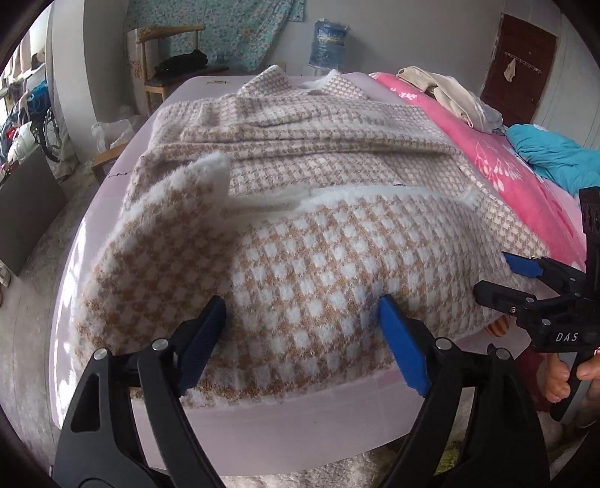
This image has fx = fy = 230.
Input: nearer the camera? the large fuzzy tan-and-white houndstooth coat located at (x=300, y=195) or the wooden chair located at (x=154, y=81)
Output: The large fuzzy tan-and-white houndstooth coat is in front.
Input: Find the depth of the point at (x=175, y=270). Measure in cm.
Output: I'd estimate 11.1 cm.
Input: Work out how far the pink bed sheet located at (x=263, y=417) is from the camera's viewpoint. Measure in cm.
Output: Somewhere near 10.5 cm.
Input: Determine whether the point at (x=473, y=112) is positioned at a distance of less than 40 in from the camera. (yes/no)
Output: Yes.
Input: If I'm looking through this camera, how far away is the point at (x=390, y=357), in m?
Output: 0.114 m from the camera.
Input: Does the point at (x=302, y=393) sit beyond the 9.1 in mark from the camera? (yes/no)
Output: No.
